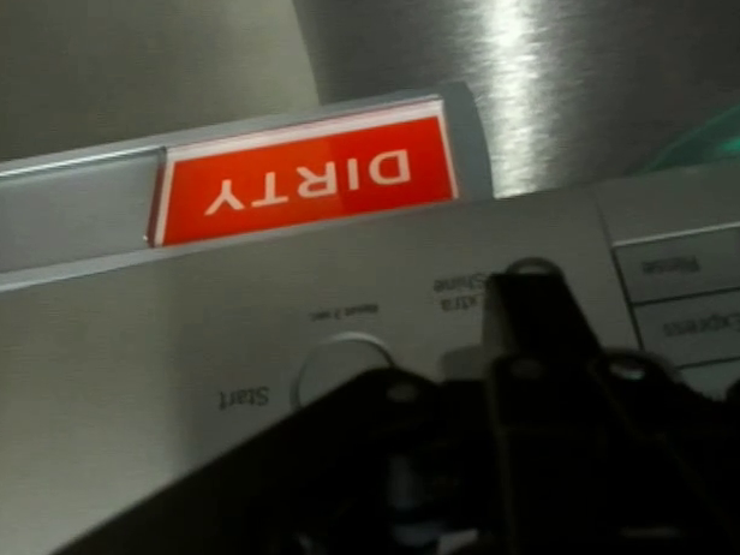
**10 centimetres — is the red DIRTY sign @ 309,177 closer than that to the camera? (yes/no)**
no

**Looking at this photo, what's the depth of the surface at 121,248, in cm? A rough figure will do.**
Estimated at 22 centimetres.

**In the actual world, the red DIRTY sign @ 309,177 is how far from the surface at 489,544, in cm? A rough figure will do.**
About 15 centimetres, straight-line.

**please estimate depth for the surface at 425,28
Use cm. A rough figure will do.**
Looks like 28 centimetres.

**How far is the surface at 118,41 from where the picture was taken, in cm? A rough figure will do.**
About 31 centimetres from the camera.

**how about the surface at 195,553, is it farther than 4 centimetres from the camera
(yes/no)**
yes

